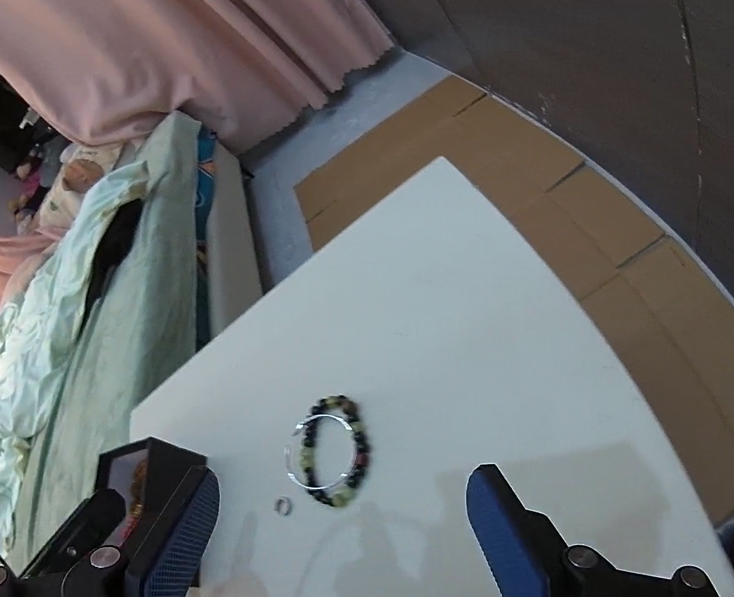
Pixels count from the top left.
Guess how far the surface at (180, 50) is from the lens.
In this image, the depth of the surface at (180, 50) is roughly 122.7 cm.
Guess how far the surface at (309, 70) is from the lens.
The surface at (309, 70) appears at a camera distance of 146.0 cm.
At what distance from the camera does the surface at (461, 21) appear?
The surface at (461, 21) appears at a camera distance of 86.7 cm.
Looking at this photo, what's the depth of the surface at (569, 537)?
The camera sees the surface at (569, 537) at a depth of 15.3 cm.
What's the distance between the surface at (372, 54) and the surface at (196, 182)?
A string stretched from the surface at (372, 54) to the surface at (196, 182) would measure 90.2 cm.
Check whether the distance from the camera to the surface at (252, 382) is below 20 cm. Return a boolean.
False
